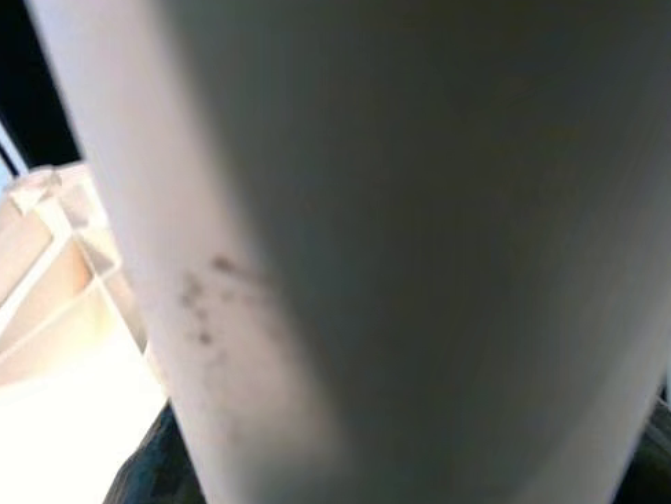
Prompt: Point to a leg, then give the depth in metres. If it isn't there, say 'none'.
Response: [396, 288], 0.054 meters

